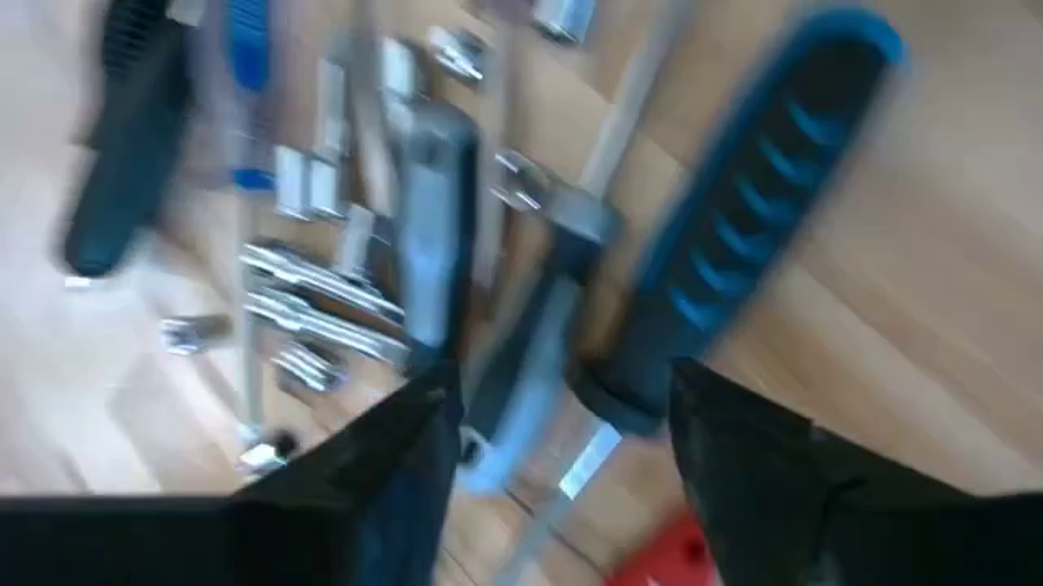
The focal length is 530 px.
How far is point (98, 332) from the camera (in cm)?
27.1
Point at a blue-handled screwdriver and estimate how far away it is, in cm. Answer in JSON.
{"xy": [742, 212], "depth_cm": 13.6}
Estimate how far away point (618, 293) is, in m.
0.175
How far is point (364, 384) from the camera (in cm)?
21.3
